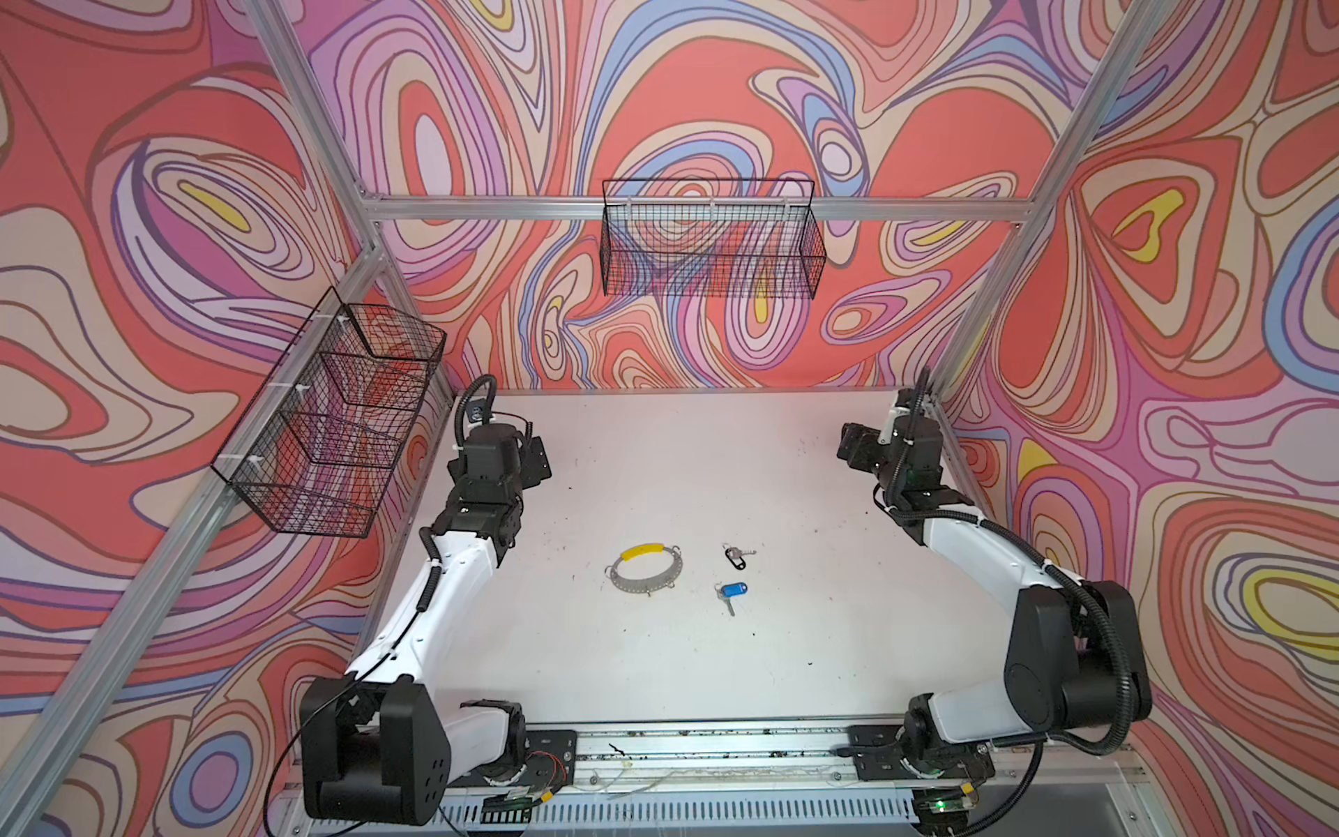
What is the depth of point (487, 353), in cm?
119.3
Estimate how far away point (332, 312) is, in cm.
81.3
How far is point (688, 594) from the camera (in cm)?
91.4
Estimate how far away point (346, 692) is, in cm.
41.8
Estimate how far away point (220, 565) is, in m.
0.64
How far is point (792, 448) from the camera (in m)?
1.13
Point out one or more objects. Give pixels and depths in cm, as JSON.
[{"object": "large keyring with yellow sleeve", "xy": [648, 585], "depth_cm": 91.7}, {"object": "key with blue tag", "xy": [738, 589], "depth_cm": 91.8}, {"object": "key with black tag", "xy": [734, 553], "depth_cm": 96.2}]
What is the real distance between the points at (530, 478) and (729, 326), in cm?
60.6
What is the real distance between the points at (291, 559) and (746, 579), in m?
0.72
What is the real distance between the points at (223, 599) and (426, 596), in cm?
37.2
